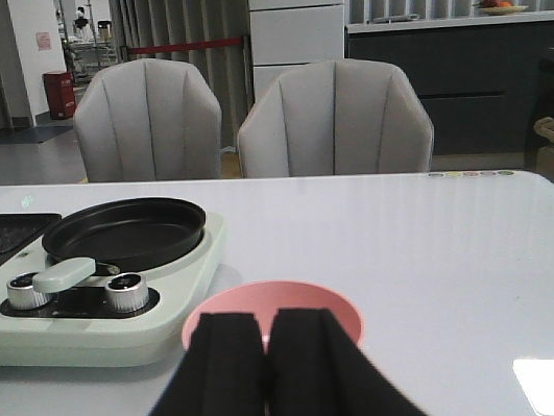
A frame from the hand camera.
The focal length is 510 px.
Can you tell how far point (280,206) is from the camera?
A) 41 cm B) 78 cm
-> B
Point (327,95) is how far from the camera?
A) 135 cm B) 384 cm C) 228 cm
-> A
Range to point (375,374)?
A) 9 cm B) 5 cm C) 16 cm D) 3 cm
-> A
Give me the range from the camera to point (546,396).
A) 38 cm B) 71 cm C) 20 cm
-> A
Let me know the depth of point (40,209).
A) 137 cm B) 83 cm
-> B
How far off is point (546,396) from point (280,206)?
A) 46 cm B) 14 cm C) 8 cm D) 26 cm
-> A
